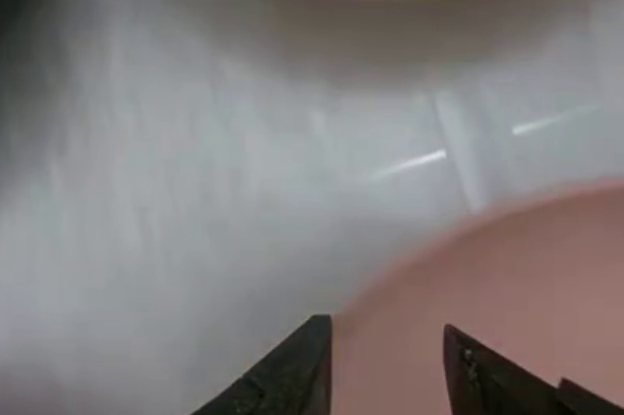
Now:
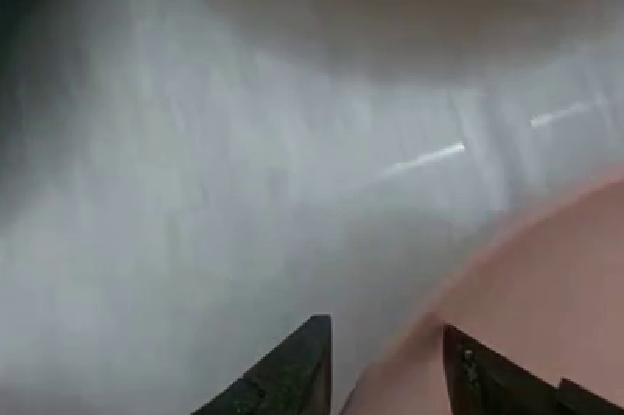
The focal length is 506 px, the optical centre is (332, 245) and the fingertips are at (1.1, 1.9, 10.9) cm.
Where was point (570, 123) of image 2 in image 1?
[542, 133]
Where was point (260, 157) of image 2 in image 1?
[230, 160]
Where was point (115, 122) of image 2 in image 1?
[93, 123]
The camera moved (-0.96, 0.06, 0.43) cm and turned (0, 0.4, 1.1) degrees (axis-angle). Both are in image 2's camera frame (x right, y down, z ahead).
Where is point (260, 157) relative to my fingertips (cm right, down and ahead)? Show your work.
Same point in image 1: (230, 160)
Lens distortion: small
Corrected for the turn = (230, 160) rotated by (0, -0.4, -1.1) degrees = (225, 162)
Parallax in x = 225 - 260 = -35 px
Pixels from centre = 225 - 332 = -107 px
Depth = (focal length * move right - pixels from centre * move ahead) / parallax = (506 * (-0.96) - (-107) * 0.43) / (-35) = (-485.76 - (-46.01)) / (-35) = -439.75 / (-35) = 12.6 cm
Right of the camera = (x - centre x) * depth / focal length = (260 - 332) * 12.6 / 506 = -1.8 cm
Down from the camera = (y - centre y) * depth / focal length = (157 - 245) * 12.6 / 506 = -2.2 cm
From the fingertips = (right, down, depth) - fingertips = (-1.8, -2.2, 12.6) - (1.1, 1.9, 10.9) = (-2.9, -4.1, 1.7) cm
If I closed now, would that point be between the fingertips? no
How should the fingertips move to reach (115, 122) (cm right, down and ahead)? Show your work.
Same point in image 1: (93, 123)
Lens distortion: small
Corrected for the turn = (93, 123) rotated by (0, -0.4, -1.1) degrees = (86, 127)
Parallax in x = 86 - 115 = -29 px
Pixels from centre = 86 - 332 = -246 px
Depth = (focal length * move right - pixels from centre * move ahead) / parallax = (506 * (-0.96) - (-246) * 0.43) / (-29) = (-485.76 - (-105.78)) / (-29) = -379.98 / (-29) = 13.1 cm
Right of the camera = (x - centre x) * depth / focal length = (115 - 332) * 13.1 / 506 = -5.6 cm
Down from the camera = (y - centre y) * depth / focal length = (122 - 245) * 13.1 / 506 = -3.2 cm
From the fingertips = (right, down, depth) - fingertips = (-5.6, -3.2, 13.1) - (1.1, 1.9, 10.9) = (-6.7, -5.1, 2.2) cm
If I closed now, would that point be between the fingertips? no
